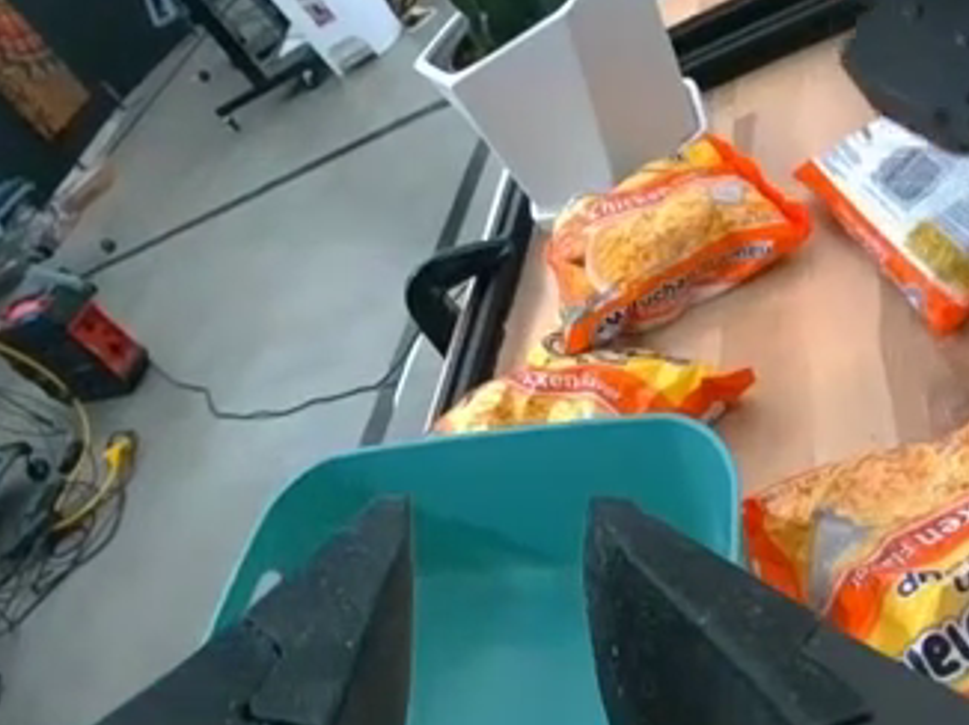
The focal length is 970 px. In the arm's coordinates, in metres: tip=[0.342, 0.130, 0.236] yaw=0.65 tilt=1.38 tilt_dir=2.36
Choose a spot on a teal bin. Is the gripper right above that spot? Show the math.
Teal bin: at (491, 613)
Where the gripper would land: below the picture
Offset right in the picture ≈ -0.124 m
Offset up in the picture ≈ 0.211 m
Picture right, in the arm's axes = (cos(yaw), sin(yaw)) = (cos(0.65), sin(0.65)) = (0.796, 0.605)
Picture up, in the arm's axes = (-sin(yaw), cos(yaw)) = (-0.605, 0.796)
Move = offset right × picture right + offset up × picture up = -0.124 × (0.796, 0.605) + 0.211 × (-0.605, 0.796) = (-0.226, 0.093) m
Goal = tip + move = (0.342, 0.130) + (-0.226, 0.093) = (0.116, 0.223) m
Length of the move = √((-0.226)² + 0.093²) = 0.244 m
Lined up (within 0.02 m)? 0.244 ≥ 0.02, so no
